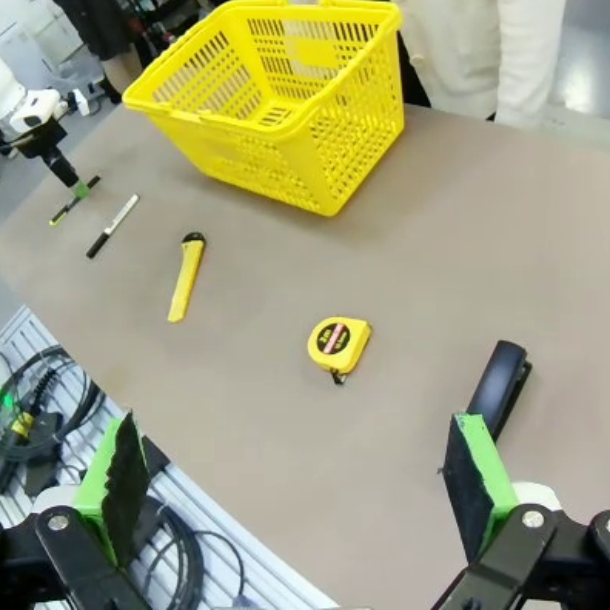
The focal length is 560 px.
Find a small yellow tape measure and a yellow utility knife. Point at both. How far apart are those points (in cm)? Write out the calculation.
Small yellow tape measure: at (338, 341), depth ≈ 58.4 cm
Yellow utility knife: at (193, 244), depth ≈ 81.9 cm
Offset across the image ≈ 21.6 cm
Depth offset = 81.9 - 58.4 = 23.5 cm
Distance = √(offset across the image² + depth offset²) = √(21.6² + 23.5²) = 31.9 cm
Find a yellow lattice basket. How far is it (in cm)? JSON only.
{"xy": [276, 94], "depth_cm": 91.4}
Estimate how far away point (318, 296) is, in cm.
69.7
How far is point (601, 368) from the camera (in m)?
0.462
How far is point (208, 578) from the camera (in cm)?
53.9
